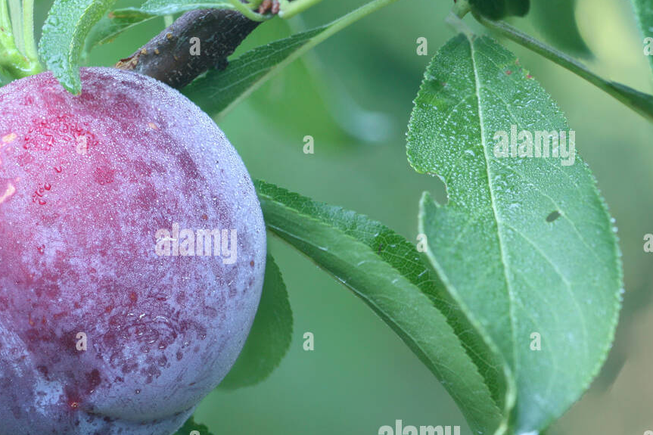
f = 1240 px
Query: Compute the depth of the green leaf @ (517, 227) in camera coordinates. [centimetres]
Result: It's 16.7 centimetres away.
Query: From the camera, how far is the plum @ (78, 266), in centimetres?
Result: 16.6 centimetres, roughly.
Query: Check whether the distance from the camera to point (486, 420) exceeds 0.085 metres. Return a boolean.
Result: true
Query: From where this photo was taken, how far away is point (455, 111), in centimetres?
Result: Roughly 19.2 centimetres.
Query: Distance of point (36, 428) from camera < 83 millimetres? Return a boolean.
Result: false
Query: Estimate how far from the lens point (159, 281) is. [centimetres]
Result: The camera is 16.8 centimetres from point (159, 281).
